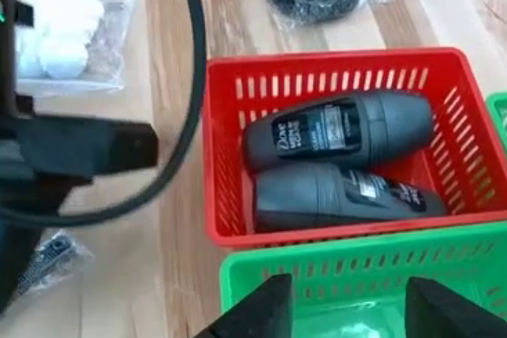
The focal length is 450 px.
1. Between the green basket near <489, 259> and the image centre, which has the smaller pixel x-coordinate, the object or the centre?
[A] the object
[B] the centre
B
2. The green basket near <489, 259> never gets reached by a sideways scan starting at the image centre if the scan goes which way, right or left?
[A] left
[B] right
A
